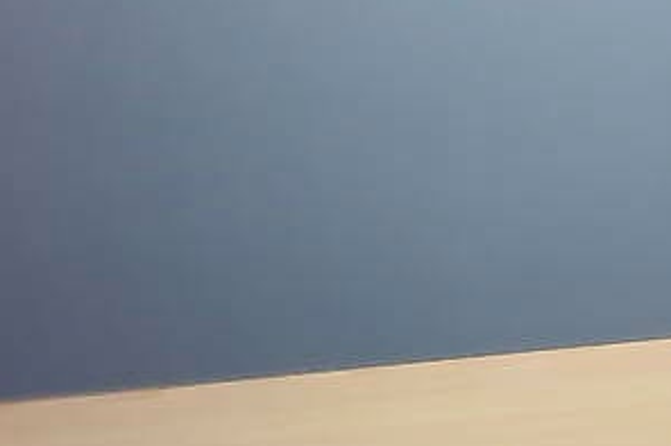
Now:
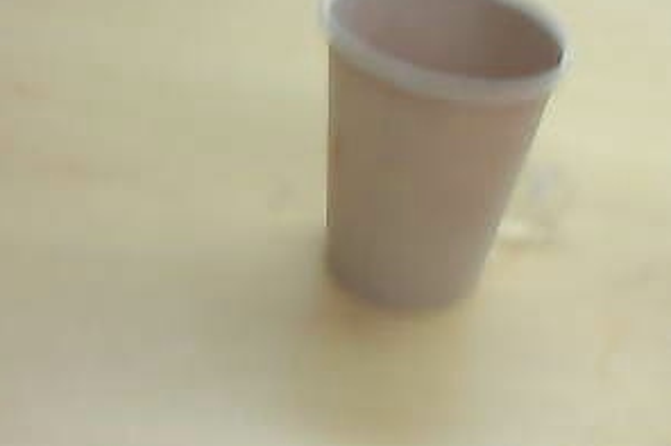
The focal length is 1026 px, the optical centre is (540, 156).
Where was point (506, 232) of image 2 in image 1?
out of view
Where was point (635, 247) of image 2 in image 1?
out of view
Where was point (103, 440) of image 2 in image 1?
out of view
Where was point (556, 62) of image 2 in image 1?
out of view
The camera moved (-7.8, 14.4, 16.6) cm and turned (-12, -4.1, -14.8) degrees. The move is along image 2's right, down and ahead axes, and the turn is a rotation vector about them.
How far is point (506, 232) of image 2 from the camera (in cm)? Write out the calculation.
Match in image 1: out of view, so can't triangulate
Estimated depth ≈ 37.8 cm
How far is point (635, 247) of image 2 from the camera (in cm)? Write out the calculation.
Match in image 1: out of view, so can't triangulate
Estimated depth ≈ 38.7 cm
